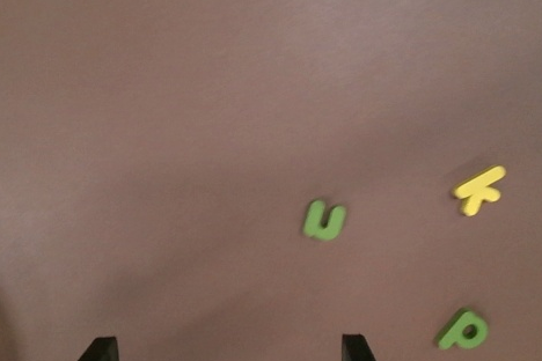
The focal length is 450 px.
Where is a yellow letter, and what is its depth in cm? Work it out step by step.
Pixel: (480, 190)
Edge pixels: (474, 175), (490, 203)
Apparent size = sqrt((490 - 474)^2 + (203 - 175)^2) = 32 px
Physical size: about 2.2 cm
Distance = focal length * physical size / apparent size = 450 * 2.2 / 32 = 30.9 cm
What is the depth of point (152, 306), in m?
0.313
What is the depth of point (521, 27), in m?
0.285
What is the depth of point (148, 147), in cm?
29.6
